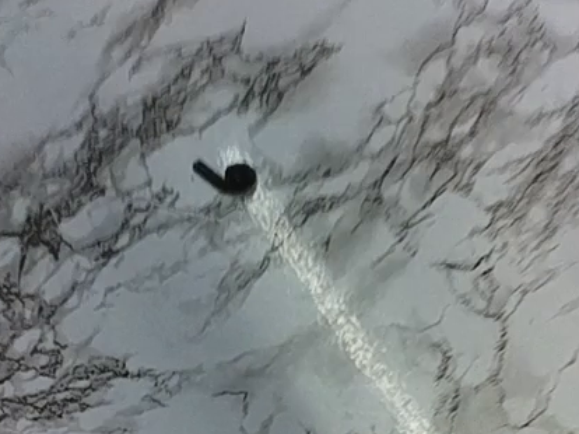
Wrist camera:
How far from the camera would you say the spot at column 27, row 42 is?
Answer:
Its depth is about 26.3 cm.
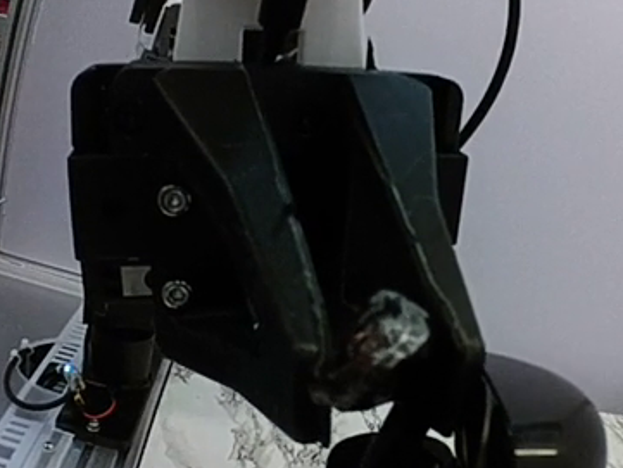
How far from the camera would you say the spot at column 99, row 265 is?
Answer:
Its depth is about 14.3 cm.
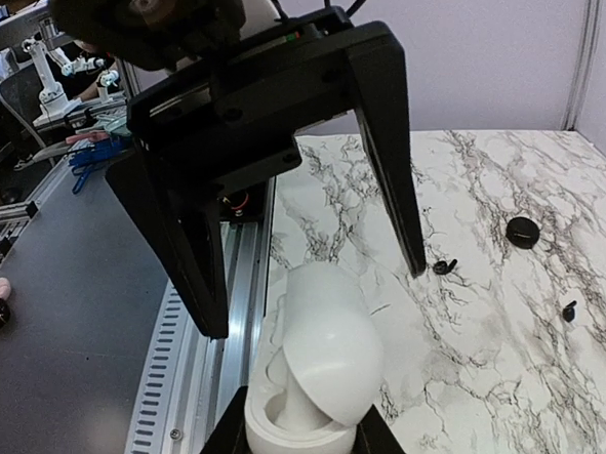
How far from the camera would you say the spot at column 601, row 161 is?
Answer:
Its depth is about 55.1 cm.
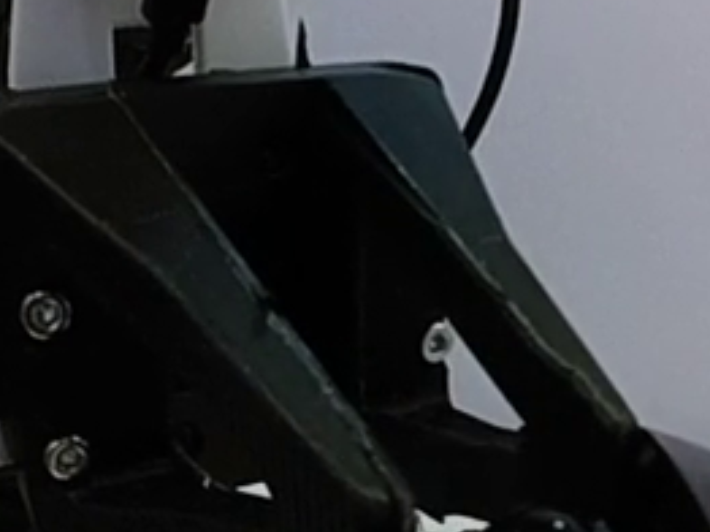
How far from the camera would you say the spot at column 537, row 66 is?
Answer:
Its depth is about 73.8 cm.
